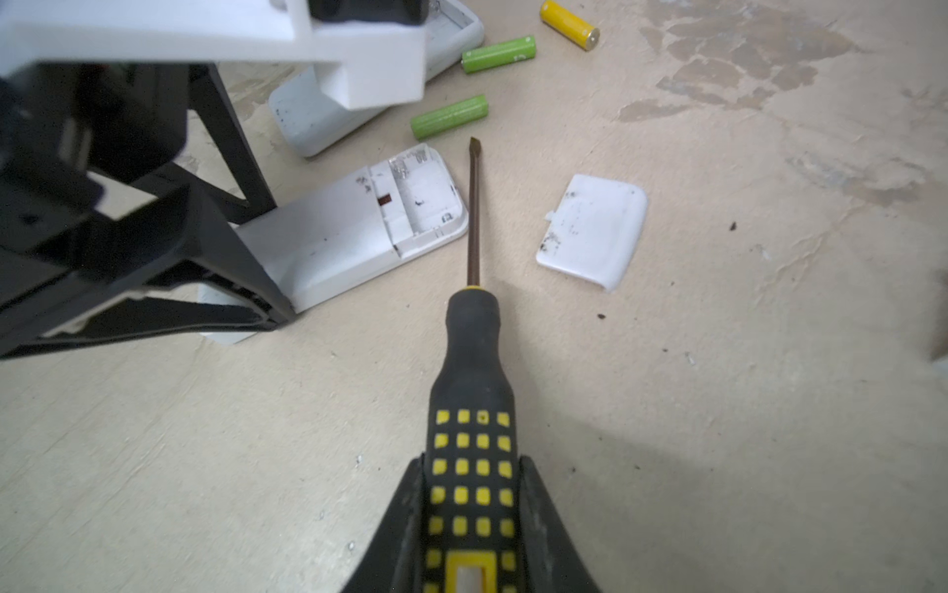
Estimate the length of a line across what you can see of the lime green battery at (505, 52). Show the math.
Actual size ≈ 4.3 cm
Opposite edges: (462, 63), (535, 45)
Size in pixels = √((535 - 462)² + (63 - 45)²) = 75 px
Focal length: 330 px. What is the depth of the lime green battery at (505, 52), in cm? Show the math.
Depth = focal length · actual size / size in pixels = 330 · 4.3 / 75 = 18.9 cm
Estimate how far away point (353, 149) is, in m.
0.195
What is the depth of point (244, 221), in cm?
16.3
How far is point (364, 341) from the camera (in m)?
0.147
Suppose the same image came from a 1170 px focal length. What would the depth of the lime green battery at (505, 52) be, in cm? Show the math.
Depth = focal length · actual size / size in pixels = 1170 · 4.3 / 75 = 67.1 cm
